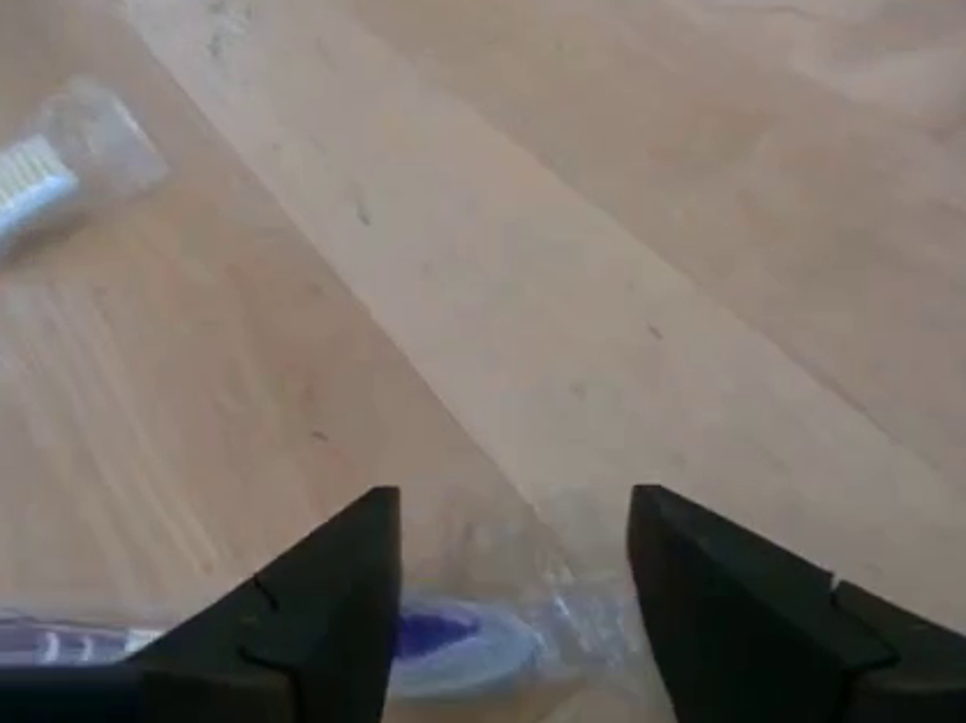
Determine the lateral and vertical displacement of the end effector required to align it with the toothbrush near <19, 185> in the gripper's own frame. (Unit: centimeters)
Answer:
12 to the left, 4 up
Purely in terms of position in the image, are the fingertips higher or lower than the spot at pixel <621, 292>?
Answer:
lower
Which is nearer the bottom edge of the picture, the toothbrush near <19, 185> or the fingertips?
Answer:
the fingertips
